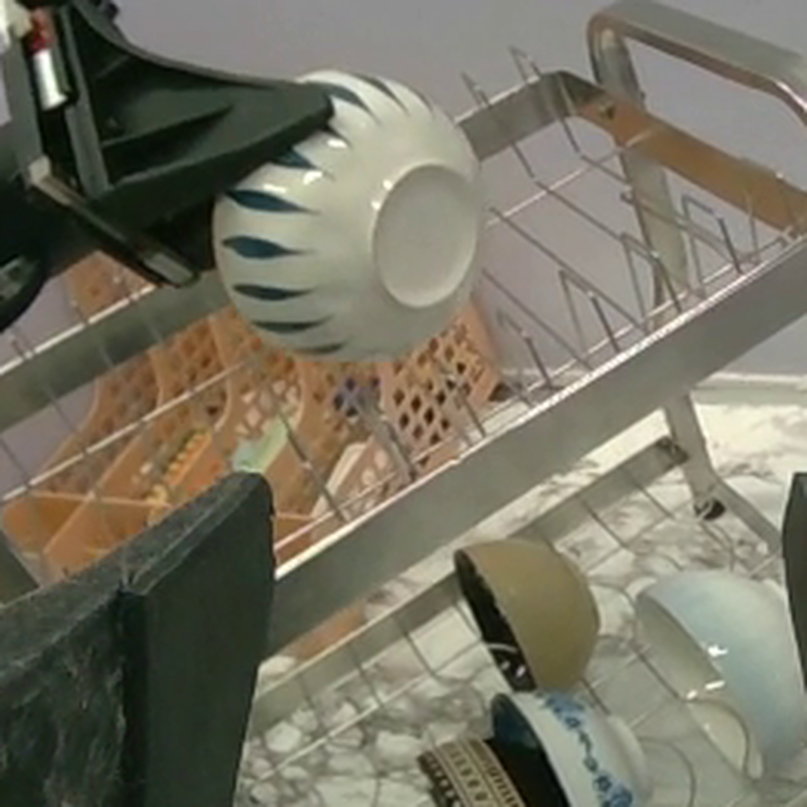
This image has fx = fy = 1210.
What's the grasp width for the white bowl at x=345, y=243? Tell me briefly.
Looks like 9.6 cm.
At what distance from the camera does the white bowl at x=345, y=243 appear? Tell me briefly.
43.8 cm, roughly.
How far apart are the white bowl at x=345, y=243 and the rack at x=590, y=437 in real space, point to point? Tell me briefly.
11.5 cm
